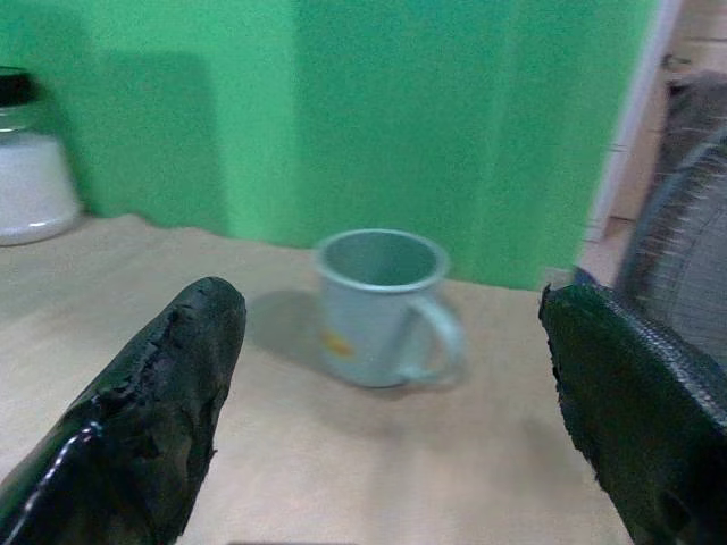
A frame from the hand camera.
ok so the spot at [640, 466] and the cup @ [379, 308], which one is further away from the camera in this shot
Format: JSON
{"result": "cup @ [379, 308]"}
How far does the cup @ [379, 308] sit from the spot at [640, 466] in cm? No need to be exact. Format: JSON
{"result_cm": 19}
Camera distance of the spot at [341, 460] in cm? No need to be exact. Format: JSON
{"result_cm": 25}
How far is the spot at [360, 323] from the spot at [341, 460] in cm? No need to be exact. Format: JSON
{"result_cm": 8}
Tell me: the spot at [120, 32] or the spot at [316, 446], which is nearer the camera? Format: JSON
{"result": "spot at [316, 446]"}
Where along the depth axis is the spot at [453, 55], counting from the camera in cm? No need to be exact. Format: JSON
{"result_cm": 34}
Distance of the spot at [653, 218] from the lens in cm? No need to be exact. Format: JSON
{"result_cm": 45}
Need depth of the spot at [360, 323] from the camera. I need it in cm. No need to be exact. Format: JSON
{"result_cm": 26}
